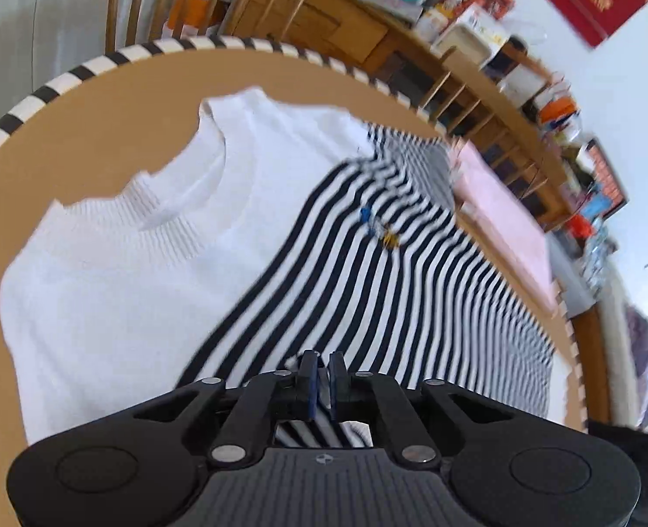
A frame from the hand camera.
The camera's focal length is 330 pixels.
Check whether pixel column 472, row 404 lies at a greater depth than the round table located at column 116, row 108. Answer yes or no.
no
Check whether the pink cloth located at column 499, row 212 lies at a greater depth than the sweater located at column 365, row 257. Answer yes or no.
yes
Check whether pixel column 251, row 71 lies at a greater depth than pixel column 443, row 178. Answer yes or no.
no
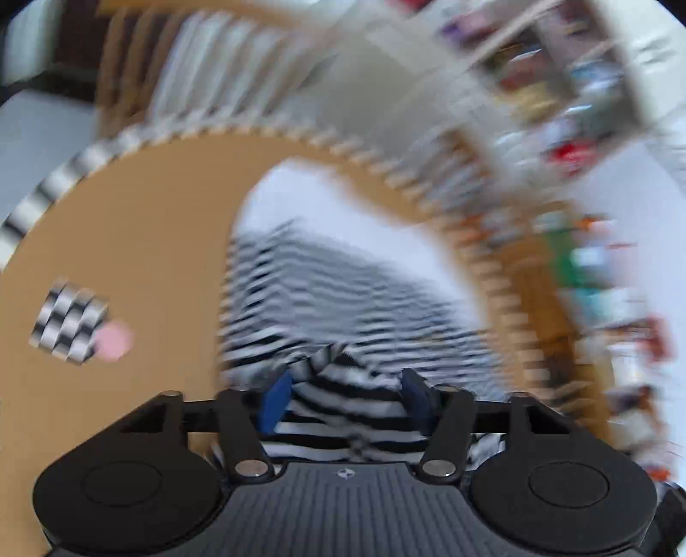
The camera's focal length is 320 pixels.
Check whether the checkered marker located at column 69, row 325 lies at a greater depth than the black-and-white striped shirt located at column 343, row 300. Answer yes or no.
no
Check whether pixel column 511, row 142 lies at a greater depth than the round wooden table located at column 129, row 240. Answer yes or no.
yes
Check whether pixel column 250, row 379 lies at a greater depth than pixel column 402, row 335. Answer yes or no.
no
